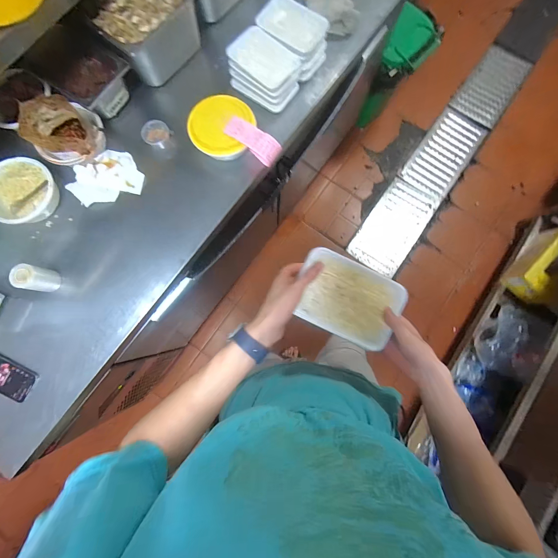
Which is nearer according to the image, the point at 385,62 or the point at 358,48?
the point at 358,48

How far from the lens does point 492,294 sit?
1.315 meters

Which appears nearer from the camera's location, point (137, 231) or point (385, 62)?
point (137, 231)

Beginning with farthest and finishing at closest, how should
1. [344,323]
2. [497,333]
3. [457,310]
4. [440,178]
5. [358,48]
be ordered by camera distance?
1. [440,178]
2. [457,310]
3. [497,333]
4. [358,48]
5. [344,323]

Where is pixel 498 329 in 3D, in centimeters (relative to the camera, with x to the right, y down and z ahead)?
(91.1, 20.8, 113.5)

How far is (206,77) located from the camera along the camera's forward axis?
89.6cm

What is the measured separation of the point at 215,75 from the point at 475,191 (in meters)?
1.497

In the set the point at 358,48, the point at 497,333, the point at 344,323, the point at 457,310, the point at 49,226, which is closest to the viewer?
the point at 344,323

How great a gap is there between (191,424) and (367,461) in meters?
0.213

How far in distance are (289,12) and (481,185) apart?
1.438 m

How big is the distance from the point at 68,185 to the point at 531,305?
1800 mm

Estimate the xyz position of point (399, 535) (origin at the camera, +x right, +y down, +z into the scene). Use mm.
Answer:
(91, 195, 208)

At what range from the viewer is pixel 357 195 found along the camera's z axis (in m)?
1.573

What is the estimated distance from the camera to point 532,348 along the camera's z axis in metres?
1.098

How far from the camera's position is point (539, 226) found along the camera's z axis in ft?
4.376

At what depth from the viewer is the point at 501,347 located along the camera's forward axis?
1.093 m

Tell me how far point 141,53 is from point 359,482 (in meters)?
0.985

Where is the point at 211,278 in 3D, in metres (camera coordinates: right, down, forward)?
(-0.329, -0.004, 1.338)

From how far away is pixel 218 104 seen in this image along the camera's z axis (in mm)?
674

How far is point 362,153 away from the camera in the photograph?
1596 millimetres

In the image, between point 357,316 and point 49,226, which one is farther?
point 49,226

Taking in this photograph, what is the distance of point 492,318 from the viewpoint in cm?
122.2

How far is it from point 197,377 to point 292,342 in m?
1.076
